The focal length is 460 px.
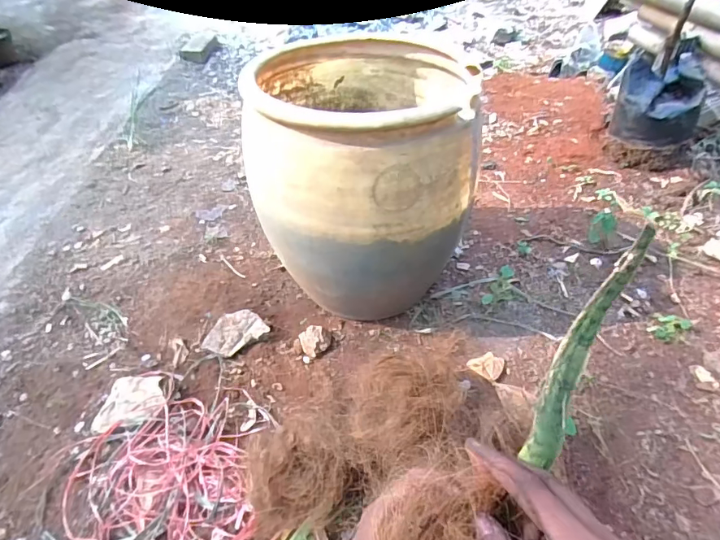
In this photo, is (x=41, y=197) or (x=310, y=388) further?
(x=41, y=197)

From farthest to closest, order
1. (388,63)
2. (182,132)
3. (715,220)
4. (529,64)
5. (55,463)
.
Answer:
(529,64), (182,132), (715,220), (388,63), (55,463)

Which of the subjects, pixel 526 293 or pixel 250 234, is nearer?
pixel 526 293

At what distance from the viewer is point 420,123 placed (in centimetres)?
69.0

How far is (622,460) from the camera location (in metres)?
0.798

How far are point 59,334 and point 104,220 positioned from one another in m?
0.452

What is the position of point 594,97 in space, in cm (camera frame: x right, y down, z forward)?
(89.8, -65.8, 176.6)

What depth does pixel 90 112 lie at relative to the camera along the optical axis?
6.474 feet

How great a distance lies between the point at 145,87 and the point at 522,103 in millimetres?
1703

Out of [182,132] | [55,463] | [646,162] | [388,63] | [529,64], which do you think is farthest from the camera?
[529,64]

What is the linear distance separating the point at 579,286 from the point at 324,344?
0.639 m

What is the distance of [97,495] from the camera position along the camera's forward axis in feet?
2.508

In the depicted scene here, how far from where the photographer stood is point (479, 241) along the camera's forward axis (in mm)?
1236

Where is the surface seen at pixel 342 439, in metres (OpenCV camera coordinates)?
(-0.027, 0.259, 0.705)

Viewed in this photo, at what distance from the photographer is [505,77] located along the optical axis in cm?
208.3

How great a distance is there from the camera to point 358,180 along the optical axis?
0.710 m

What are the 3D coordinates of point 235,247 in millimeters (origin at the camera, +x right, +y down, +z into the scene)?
(-341, -61, 1262)

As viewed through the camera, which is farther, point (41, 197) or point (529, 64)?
point (529, 64)

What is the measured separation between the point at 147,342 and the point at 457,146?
30.11 inches

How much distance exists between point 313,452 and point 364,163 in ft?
1.465

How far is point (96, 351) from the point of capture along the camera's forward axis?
1002mm

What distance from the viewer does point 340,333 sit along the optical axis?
100.1 cm

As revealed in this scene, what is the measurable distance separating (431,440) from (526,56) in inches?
88.35
